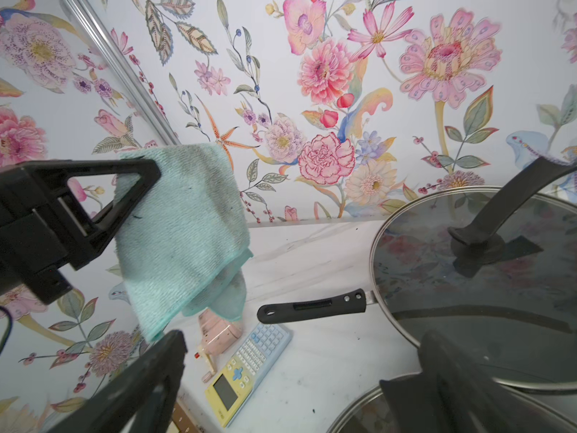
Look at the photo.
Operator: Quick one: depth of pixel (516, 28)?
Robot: 33.8 centimetres
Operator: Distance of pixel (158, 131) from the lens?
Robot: 71.6 centimetres
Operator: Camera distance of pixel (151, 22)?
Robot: 55.2 centimetres
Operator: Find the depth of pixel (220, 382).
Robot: 45.1 centimetres
